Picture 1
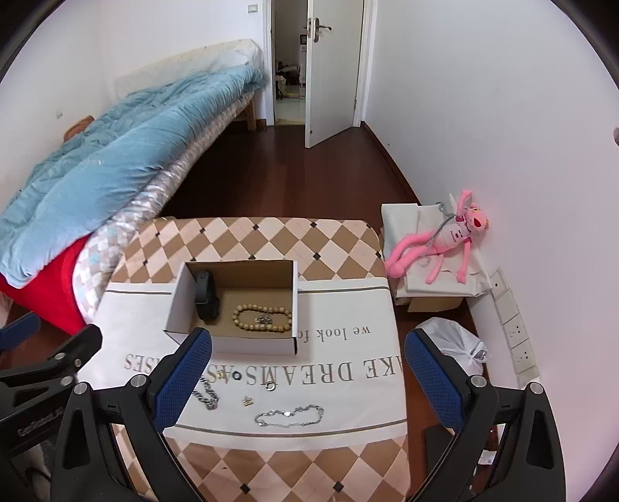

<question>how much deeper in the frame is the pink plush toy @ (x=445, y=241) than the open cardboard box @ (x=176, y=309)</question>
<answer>About 0.449 meters</answer>
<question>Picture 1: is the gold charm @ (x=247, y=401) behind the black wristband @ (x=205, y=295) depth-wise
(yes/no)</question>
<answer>No</answer>
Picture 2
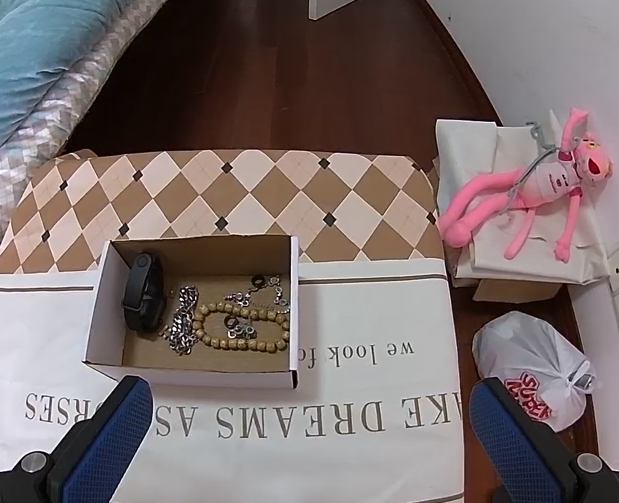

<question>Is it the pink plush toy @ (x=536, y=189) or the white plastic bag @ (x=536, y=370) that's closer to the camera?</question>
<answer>The white plastic bag</answer>
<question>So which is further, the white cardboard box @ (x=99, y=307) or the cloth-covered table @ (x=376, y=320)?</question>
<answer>The cloth-covered table</answer>
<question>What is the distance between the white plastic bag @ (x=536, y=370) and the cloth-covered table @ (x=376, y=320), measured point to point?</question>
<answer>About 0.473 meters</answer>
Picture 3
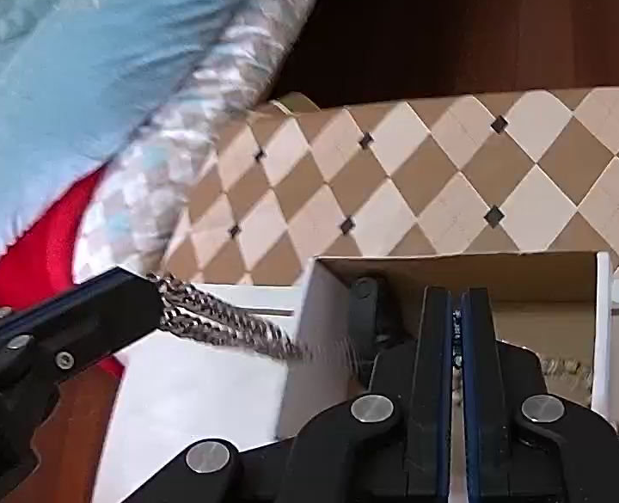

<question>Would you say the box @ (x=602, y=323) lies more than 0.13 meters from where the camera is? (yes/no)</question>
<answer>Yes</answer>
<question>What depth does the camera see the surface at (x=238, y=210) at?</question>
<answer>About 0.509 meters</answer>
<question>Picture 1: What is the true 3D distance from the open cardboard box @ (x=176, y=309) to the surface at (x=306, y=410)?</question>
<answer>About 0.232 meters</answer>
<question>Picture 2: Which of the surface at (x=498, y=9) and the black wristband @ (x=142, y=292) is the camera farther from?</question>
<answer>The surface at (x=498, y=9)</answer>
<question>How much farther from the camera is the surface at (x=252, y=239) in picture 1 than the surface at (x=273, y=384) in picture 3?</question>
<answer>0.067 meters</answer>
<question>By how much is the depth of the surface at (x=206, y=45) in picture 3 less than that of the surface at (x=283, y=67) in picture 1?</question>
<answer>2.877 meters</answer>
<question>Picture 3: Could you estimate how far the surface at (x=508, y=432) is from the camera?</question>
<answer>About 0.078 meters</answer>
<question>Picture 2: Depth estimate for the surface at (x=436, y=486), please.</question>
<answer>About 0.286 meters</answer>
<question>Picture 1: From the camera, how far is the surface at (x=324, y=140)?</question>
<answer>About 1.834 meters</answer>
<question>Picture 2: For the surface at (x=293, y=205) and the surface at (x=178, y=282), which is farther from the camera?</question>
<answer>The surface at (x=293, y=205)</answer>
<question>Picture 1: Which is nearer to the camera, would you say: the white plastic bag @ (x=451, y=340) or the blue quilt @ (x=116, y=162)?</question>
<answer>The blue quilt</answer>
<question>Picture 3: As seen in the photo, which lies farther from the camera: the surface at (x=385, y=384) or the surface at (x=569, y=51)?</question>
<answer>The surface at (x=569, y=51)</answer>
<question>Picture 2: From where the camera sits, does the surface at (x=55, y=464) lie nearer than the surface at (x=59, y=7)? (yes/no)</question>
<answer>Yes</answer>
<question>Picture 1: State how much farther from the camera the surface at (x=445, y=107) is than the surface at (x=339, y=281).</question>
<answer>About 0.349 meters</answer>
